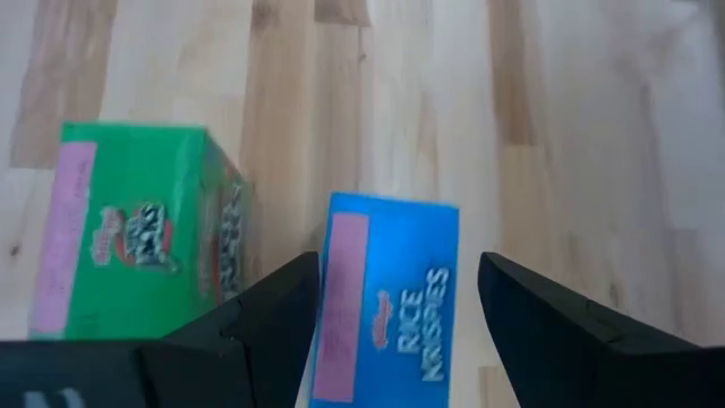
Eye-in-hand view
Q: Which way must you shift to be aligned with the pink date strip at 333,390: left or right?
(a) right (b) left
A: b
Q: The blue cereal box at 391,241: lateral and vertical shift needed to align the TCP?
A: Left: 3 millimetres, up: 6 millimetres.
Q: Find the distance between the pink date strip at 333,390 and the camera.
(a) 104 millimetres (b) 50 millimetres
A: a
